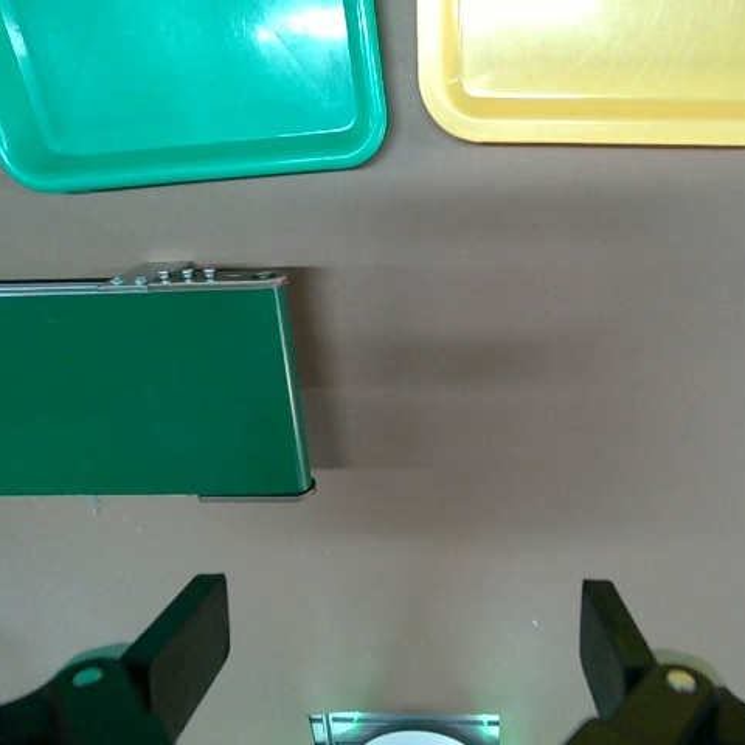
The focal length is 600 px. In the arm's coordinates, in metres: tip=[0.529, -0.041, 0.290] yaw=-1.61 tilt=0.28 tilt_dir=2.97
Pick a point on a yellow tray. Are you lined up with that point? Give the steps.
Yellow tray: pixel (512, 70)
Where the gripper would land: (444, 304)
Gap right in the image: about 0.044 m
Gap up in the image: about 0.151 m
Image right, in the arm's axes = (cos(yaw), sin(yaw)) = (cos(-1.61), sin(-1.61)) = (-0.039, -0.999)
Image up, in the arm's axes = (-sin(yaw), cos(yaw)) = (0.999, -0.039)
Move = gap right * image right + gap up * image up = 0.044 * (-0.039, -0.999) + 0.151 * (0.999, -0.039) = (0.149, -0.050) m
Target = tip + move = (0.529, -0.041) + (0.149, -0.050) = (0.678, -0.091) m
Length of the move = sqrt(0.149^2 + (-0.050)^2) = 0.157 m
Lined up (within 0.02 m)? 0.157 >= 0.02, so no
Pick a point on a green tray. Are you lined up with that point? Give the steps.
Green tray: pixel (112, 93)
Where the gripper would land: (444, 304)
Gap right in the image: about -0.213 m
Gap up in the image: about 0.142 m
Image right, in the arm's axes = (cos(yaw), sin(yaw)) = (cos(-1.61), sin(-1.61)) = (-0.039, -0.999)
Image up, in the arm's axes = (-sin(yaw), cos(yaw)) = (0.999, -0.039)
Move = gap right * image right + gap up * image up = -0.213 * (-0.039, -0.999) + 0.142 * (0.999, -0.039) = (0.150, 0.207) m
Target = tip + move = (0.529, -0.041) + (0.150, 0.207) = (0.679, 0.166) m
Length of the move = sqrt(0.150^2 + 0.207^2) = 0.256 m
Lined up (within 0.02 m)? 0.256 >= 0.02, so no
